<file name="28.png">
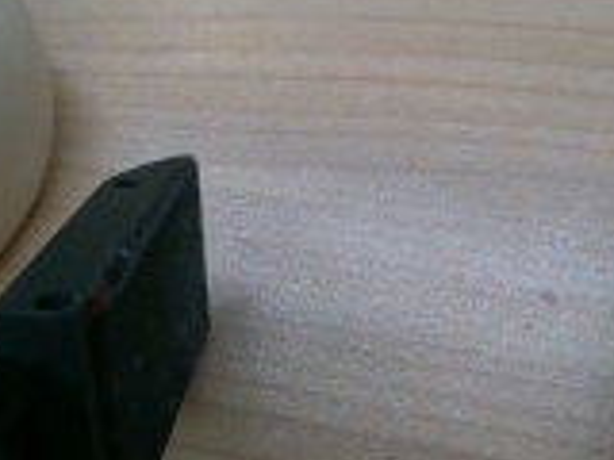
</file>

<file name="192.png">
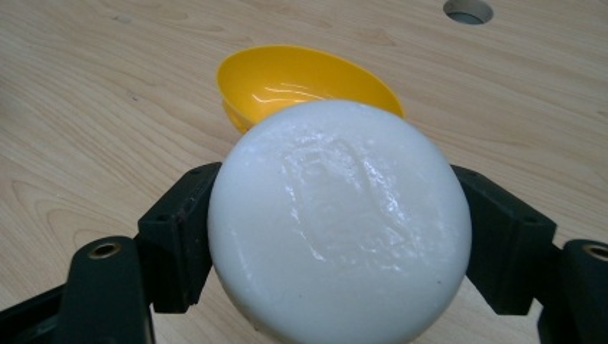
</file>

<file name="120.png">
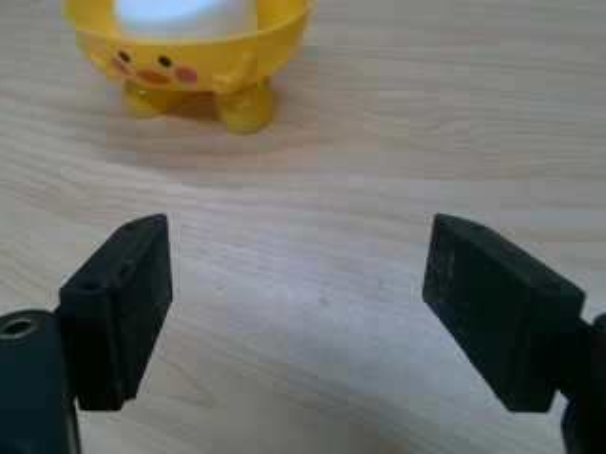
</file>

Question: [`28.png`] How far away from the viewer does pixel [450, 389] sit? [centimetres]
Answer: 10.3

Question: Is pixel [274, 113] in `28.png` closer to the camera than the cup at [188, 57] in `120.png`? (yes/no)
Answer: yes

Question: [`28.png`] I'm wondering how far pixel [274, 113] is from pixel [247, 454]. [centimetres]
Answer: 4.9

